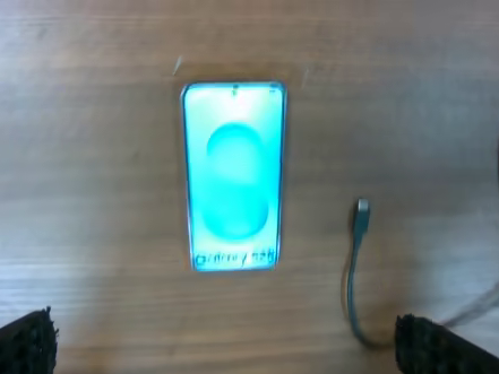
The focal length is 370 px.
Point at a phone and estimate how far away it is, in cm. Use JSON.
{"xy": [234, 111], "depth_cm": 25.1}
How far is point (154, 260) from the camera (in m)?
0.300
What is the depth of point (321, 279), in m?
0.327
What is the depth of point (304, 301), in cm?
33.5
